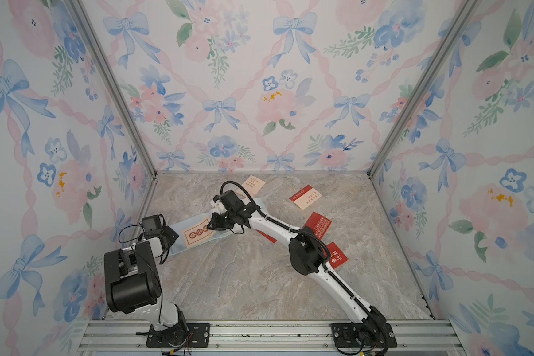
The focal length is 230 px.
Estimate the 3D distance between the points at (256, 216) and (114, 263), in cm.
43.2
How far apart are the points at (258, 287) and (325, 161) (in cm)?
73.5
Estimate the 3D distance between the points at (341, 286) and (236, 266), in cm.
40.2
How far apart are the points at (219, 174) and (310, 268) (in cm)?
72.5
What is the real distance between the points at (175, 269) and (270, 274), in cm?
37.4
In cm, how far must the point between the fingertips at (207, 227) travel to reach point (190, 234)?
8.0
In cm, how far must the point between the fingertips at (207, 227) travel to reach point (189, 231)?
8.1
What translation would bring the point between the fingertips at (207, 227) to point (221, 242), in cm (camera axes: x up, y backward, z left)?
-6.1, 1.1, -6.3
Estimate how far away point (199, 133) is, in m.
1.08
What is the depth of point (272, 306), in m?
0.82
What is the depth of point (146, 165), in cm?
118.1
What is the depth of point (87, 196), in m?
0.76
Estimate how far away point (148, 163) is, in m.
1.19
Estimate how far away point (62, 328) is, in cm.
67.3
